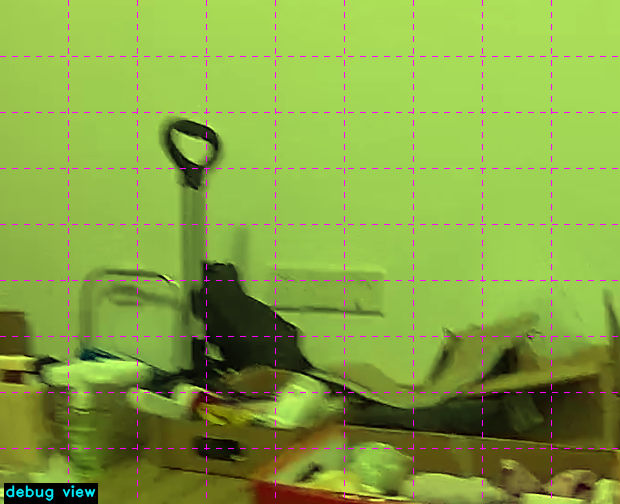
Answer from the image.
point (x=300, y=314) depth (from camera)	1.44 m.
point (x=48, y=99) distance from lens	1.72 m.
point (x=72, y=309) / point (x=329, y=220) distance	0.73 m.
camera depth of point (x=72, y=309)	1.67 m.
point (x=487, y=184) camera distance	1.30 m.
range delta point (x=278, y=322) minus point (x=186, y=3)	-0.32 m.
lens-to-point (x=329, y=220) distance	1.42 m.
